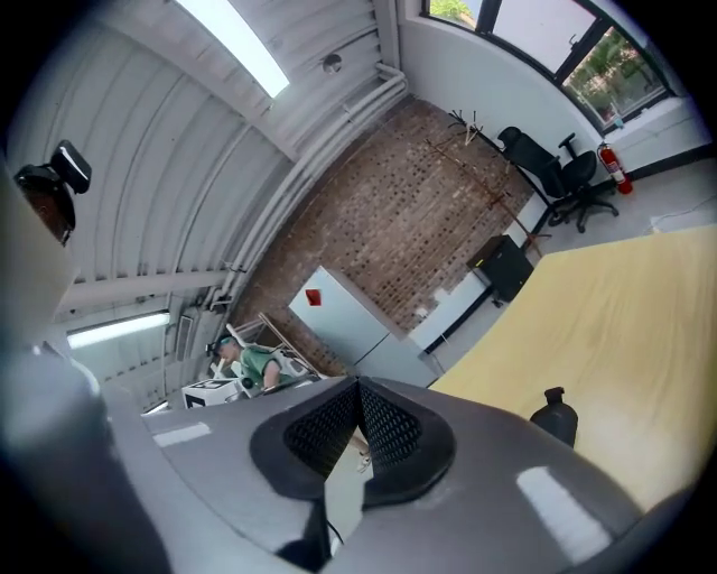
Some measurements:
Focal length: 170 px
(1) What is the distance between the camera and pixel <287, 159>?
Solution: around 1.70 metres
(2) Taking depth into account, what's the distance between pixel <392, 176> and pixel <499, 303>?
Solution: around 1.83 metres
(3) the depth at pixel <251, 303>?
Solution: around 2.40 metres
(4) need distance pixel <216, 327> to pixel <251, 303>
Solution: around 0.90 metres
